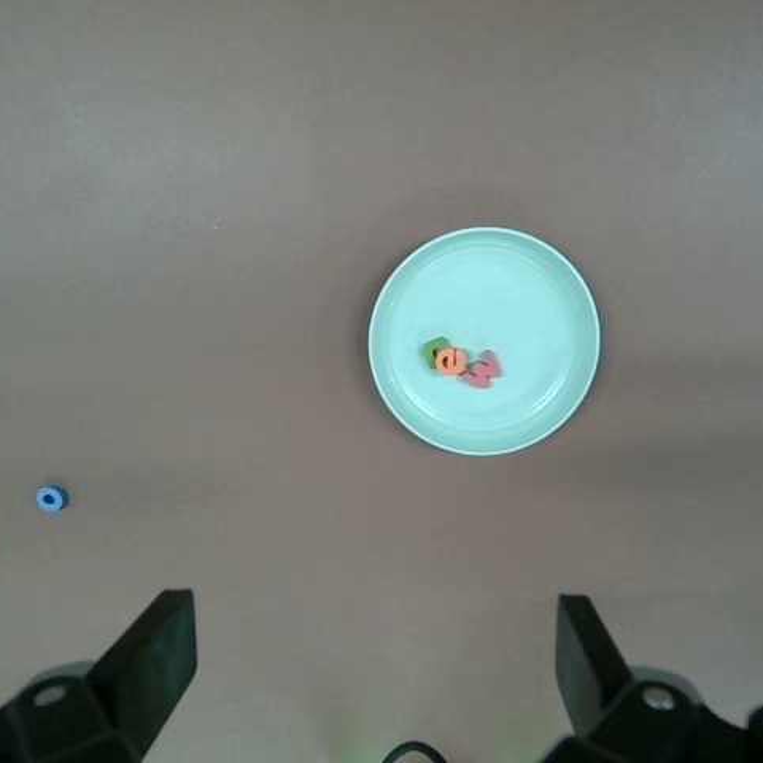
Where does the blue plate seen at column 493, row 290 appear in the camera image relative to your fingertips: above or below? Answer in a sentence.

In the camera image, the blue plate seen at column 493, row 290 is above the fingertips.

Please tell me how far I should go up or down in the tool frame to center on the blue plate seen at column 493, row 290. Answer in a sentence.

The gripper's vertical error to the blue plate seen at column 493, row 290, expressed in its own frame, is 0.097 m up.

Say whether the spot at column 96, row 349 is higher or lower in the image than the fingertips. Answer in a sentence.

The spot at column 96, row 349 is higher in the image.

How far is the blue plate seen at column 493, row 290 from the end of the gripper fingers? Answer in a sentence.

Measured from the fingertips, the blue plate seen at column 493, row 290 is 0.403 m away.

